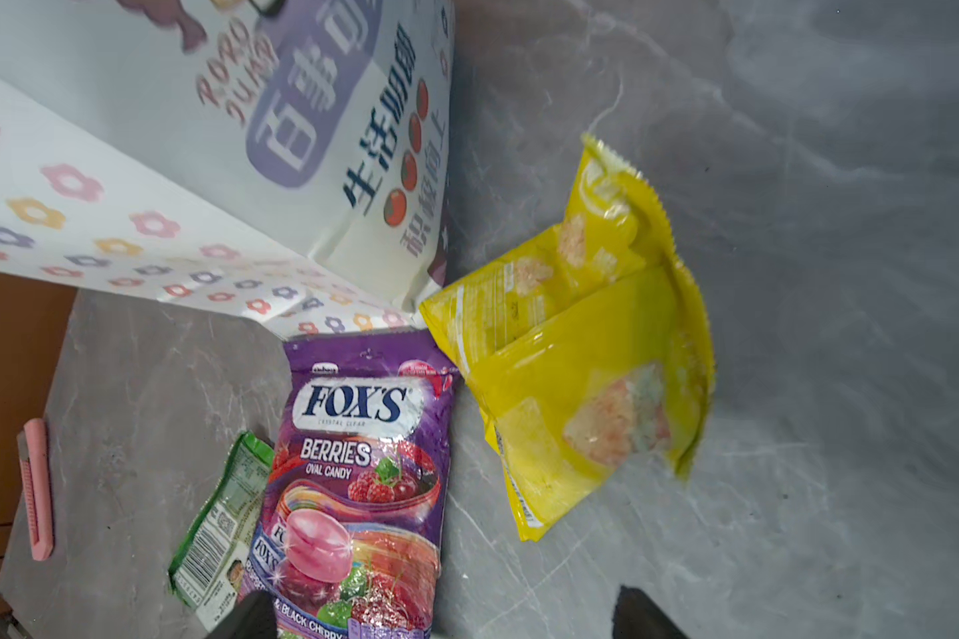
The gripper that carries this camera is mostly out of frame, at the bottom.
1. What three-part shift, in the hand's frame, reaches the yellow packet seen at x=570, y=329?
right by 2.0 in, up by 0.8 in and forward by 3.6 in
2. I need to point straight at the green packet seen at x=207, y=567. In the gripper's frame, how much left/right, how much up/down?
left by 6.3 in and down by 6.8 in
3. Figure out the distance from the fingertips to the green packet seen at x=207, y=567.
around 11.1 in
